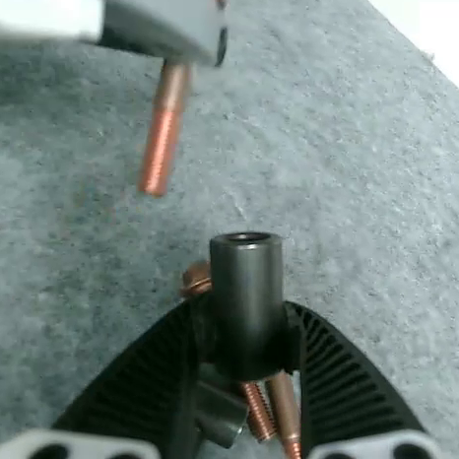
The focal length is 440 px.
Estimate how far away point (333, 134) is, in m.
0.299
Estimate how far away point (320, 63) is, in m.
0.346
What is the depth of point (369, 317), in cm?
22.2
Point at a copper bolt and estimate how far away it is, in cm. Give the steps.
Pixel: (173, 87)
Opposite edges: (149, 194), (178, 62)
Apparent size = sqrt((178 - 149)**2 + (194 - 62)**2) = 135 px
True size ~ 4.2 cm
Depth = focal length * true size / apparent size = 440 * 4.2 / 135 = 13.7 cm
